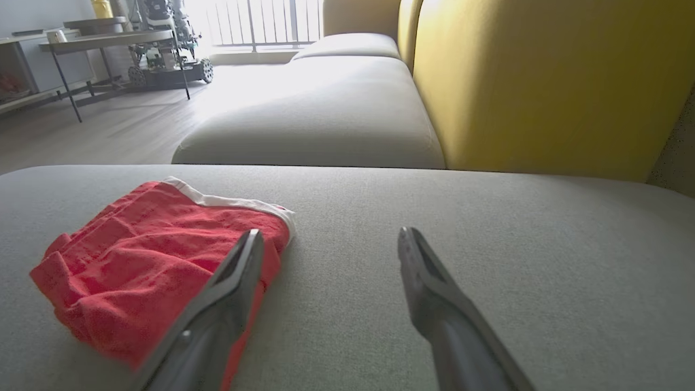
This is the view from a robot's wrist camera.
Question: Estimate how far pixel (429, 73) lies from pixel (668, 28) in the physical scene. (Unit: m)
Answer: 0.565m

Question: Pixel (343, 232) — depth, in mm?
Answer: 322mm

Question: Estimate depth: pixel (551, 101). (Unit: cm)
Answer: 52.3cm

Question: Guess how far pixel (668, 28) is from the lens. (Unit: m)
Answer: 0.455m

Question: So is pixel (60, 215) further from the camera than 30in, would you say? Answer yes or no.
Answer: no

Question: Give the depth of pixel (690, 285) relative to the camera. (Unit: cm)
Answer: 26.7cm

